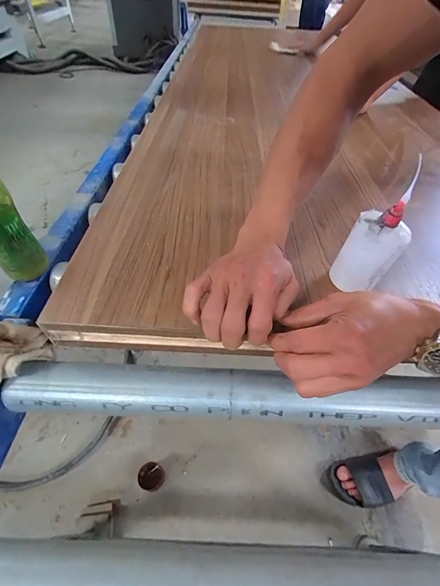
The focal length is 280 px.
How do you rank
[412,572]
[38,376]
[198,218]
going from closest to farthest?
[412,572]
[38,376]
[198,218]

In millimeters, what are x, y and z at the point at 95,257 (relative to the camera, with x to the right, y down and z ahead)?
(-161, -46, 359)

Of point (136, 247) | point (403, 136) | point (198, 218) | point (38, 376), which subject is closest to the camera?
point (38, 376)

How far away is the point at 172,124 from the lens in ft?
2.199

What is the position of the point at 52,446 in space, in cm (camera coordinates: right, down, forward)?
(-45.5, 41.6, 75.3)

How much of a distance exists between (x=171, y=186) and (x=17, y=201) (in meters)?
1.364

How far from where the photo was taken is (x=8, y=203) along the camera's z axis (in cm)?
34.1

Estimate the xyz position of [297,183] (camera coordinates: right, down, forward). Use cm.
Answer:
(9.2, -13.0, 32.9)

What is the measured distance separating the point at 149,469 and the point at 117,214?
2.144 ft

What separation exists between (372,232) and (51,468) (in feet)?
3.062

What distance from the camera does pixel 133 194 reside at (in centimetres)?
45.7

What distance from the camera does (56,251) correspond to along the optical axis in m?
0.457

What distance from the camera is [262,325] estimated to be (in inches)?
10.09

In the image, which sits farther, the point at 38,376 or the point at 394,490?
the point at 394,490

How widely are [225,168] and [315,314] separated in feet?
1.238

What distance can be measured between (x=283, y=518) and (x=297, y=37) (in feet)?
8.000

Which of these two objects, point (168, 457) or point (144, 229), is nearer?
point (144, 229)

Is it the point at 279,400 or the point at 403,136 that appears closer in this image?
the point at 279,400

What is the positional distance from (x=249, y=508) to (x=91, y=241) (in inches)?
30.06

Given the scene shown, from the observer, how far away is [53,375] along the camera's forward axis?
0.321m

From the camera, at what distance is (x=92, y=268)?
1.138ft

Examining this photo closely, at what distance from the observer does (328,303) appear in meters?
0.272

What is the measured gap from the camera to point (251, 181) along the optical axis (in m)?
0.499
